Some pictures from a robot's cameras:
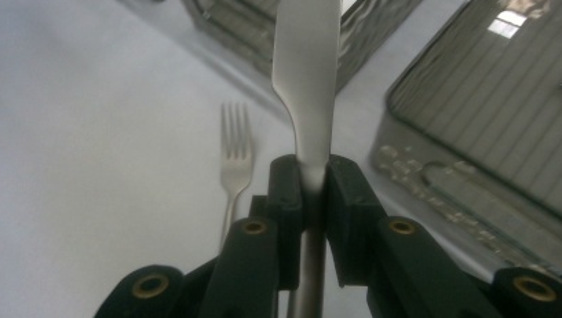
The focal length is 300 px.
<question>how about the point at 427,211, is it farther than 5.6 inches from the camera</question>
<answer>yes</answer>
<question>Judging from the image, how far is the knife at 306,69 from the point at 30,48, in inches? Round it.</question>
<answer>about 13 inches</answer>
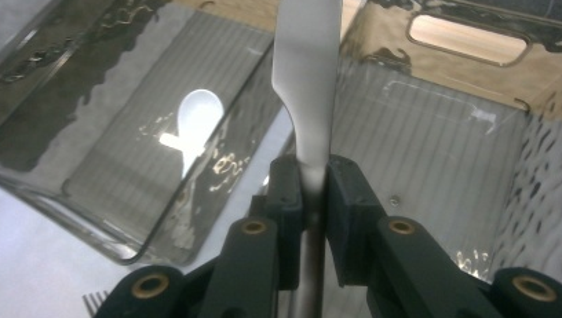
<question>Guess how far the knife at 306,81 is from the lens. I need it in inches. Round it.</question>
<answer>about 4 inches</answer>
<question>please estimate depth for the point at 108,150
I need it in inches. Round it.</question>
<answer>about 11 inches</answer>
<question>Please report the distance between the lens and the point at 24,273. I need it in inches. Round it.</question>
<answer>about 10 inches</answer>
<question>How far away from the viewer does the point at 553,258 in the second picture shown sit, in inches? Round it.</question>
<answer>about 6 inches</answer>
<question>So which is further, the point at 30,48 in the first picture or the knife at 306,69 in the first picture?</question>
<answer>the point at 30,48 in the first picture</answer>
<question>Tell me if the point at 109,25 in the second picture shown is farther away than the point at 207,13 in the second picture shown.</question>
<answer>no</answer>
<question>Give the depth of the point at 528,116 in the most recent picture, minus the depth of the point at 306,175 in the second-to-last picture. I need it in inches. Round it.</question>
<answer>6 inches</answer>
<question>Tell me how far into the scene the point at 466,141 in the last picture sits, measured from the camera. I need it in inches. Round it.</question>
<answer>about 10 inches</answer>
